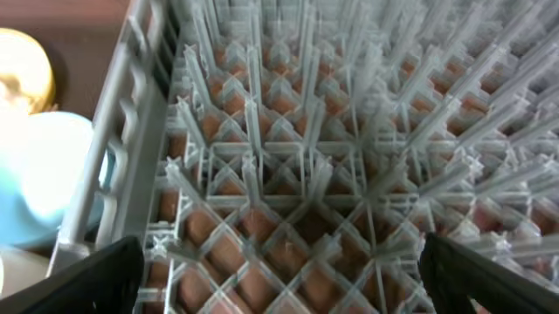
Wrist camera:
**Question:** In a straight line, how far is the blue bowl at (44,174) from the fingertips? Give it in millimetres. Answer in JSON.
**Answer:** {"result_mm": 298}

